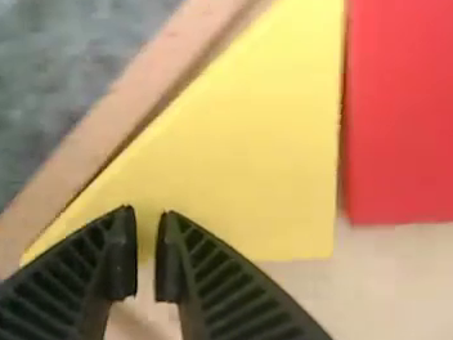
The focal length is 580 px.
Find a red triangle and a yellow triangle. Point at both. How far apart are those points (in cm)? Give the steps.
Red triangle: pixel (439, 84), depth ≈ 12.9 cm
Yellow triangle: pixel (246, 137), depth ≈ 12.8 cm
Difference across the image ≈ 4.4 cm
Depth difference = 12.9 - 12.8 = 0.1 cm
Distance = sqrt(difference across the image^2 + depth difference^2) = sqrt(4.4^2 + 0.1^2) = 4.4 cm
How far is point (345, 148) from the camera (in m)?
0.134
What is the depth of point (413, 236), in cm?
14.1
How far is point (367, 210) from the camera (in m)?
0.133
